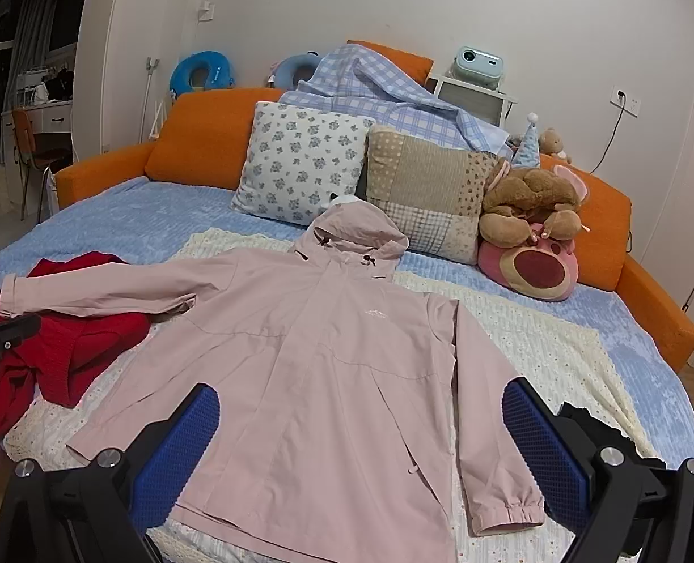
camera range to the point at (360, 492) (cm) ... 38
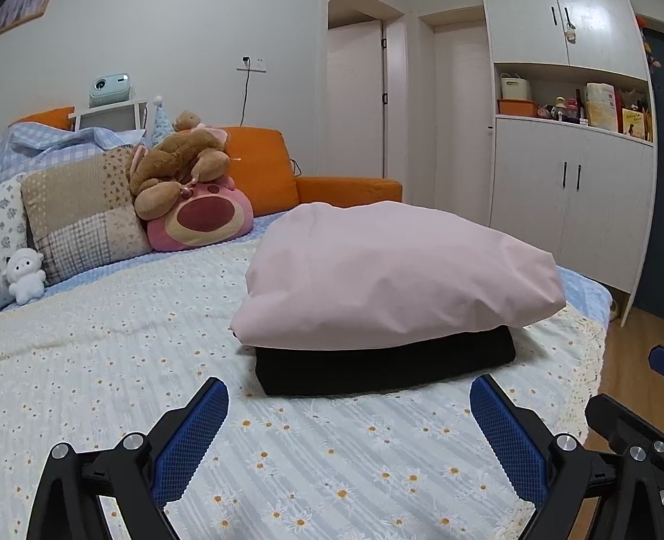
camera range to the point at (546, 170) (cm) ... 130
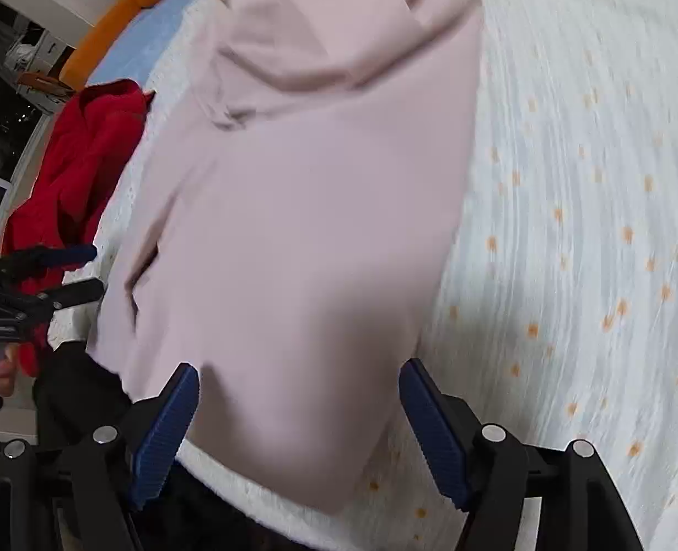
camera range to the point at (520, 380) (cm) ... 14
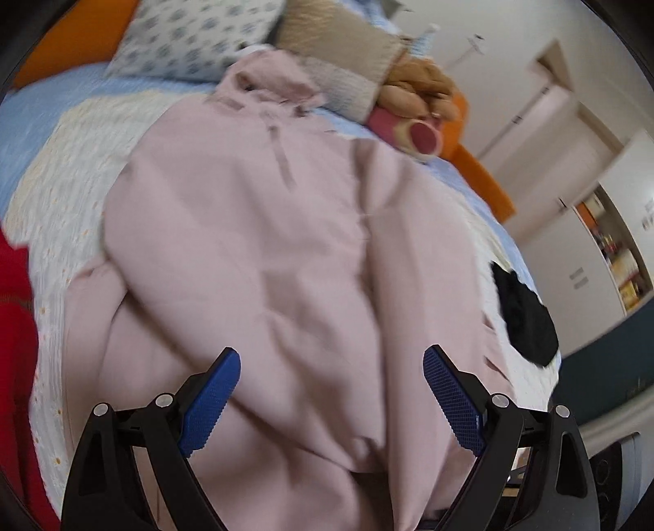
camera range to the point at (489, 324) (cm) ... 36
